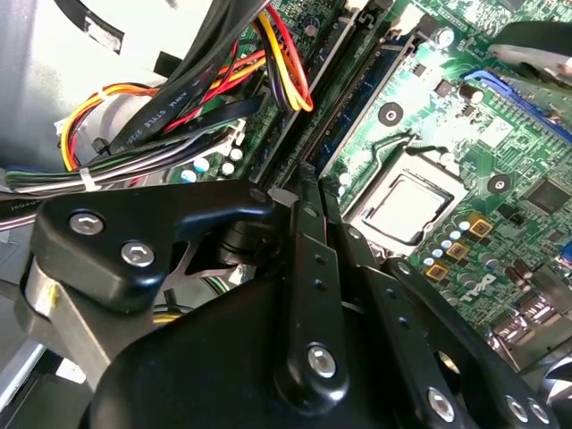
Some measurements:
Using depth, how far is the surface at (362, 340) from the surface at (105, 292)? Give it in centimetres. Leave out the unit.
5.6
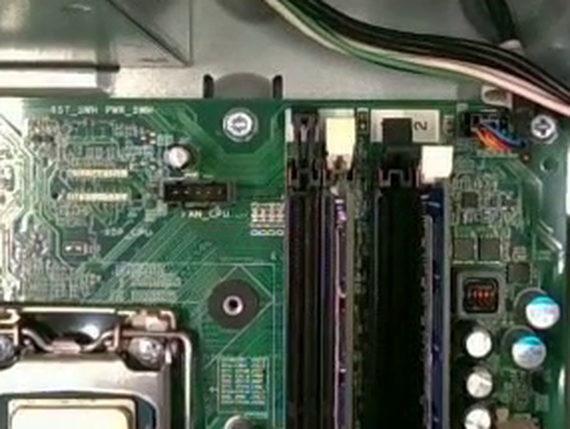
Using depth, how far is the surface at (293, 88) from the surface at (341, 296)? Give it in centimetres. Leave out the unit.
5.2
